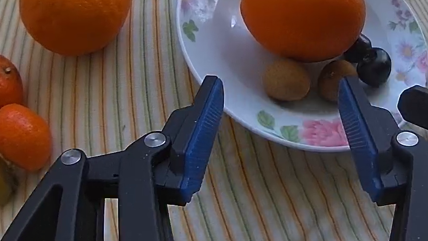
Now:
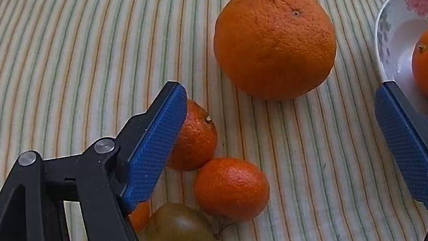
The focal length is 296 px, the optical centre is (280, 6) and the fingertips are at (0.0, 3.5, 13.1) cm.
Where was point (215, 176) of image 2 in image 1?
[0, 120]
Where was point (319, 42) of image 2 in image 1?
out of view
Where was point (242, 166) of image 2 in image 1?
[19, 111]
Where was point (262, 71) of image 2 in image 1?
[36, 20]
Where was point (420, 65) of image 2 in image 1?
[246, 8]
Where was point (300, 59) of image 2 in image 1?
[63, 5]
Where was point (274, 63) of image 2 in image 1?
[42, 11]
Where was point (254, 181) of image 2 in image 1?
[29, 124]
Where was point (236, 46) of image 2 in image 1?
[23, 2]
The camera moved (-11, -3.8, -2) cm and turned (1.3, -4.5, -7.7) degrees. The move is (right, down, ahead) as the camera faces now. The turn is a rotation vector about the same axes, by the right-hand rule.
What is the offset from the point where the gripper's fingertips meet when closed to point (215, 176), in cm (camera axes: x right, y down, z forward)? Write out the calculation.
Match in image 1: (0, 120)
Lens distortion: too large to triangulate
Estimated depth ~ 11.5 cm
Right of the camera ~ -2.9 cm
Down from the camera ~ 7.6 cm
From the fingertips = (right, down, depth) - fingertips = (-2.9, 7.6, 11.5) - (0.0, 3.5, 13.1) = (-2.9, 4.1, -1.6) cm
Would the fingertips close on that exact spot? no
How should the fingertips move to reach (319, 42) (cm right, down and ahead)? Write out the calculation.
Match in image 1: out of view, so can't triangulate
Estimated depth ~ 15.7 cm
Right of the camera = (x - centre x) * depth / focal length = (319 - 280) * 15.7 / 296 = 2.1 cm
Down from the camera = (y - centre y) * depth / focal length = (42 - 6) * 15.7 / 296 = 1.9 cm
From the fingertips = (right, down, depth) - fingertips = (2.1, 1.9, 15.7) - (0.0, 3.5, 13.1) = (2.1, -1.6, 2.6) cm
Would the fingertips close on that exact spot? no
